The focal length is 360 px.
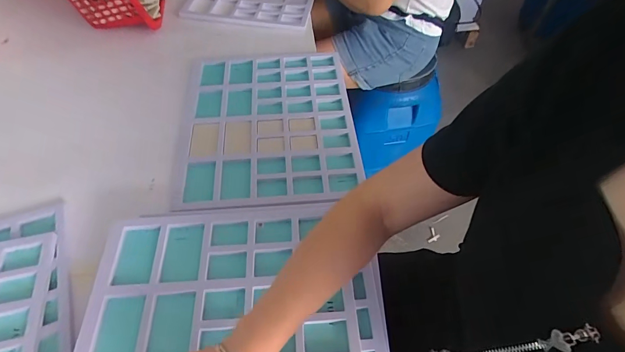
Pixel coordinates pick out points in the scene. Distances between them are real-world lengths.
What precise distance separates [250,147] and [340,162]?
17.5 centimetres

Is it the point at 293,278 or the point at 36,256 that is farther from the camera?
the point at 36,256

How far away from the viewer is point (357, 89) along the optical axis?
42.55 inches

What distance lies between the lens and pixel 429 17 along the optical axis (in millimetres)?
932

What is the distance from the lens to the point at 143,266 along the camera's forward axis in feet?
1.708

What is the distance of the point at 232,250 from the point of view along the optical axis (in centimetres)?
51.6

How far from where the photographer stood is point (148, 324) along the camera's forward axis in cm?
46.1

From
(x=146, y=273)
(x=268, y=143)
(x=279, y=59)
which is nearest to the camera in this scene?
(x=146, y=273)

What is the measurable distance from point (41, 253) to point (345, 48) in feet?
2.720

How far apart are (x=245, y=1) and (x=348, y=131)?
53.6 centimetres

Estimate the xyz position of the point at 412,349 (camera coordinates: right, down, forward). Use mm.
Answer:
(132, 229, 475)

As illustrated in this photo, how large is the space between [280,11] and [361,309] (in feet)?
2.638

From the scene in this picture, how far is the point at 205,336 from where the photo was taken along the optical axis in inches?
17.83

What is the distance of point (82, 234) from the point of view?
1.839 feet

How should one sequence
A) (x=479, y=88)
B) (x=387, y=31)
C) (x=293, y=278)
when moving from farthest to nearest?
(x=479, y=88)
(x=387, y=31)
(x=293, y=278)

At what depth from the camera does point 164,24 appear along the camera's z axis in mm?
933

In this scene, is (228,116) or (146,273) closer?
(146,273)

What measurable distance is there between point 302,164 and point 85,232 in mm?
371

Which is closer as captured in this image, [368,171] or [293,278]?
[293,278]

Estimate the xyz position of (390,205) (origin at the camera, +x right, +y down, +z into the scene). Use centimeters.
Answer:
(8.3, 3.1, 37.8)

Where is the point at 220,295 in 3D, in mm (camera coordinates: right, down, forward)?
(-125, 161, 484)

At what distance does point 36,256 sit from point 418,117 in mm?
1078

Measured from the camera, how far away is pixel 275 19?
3.117 ft
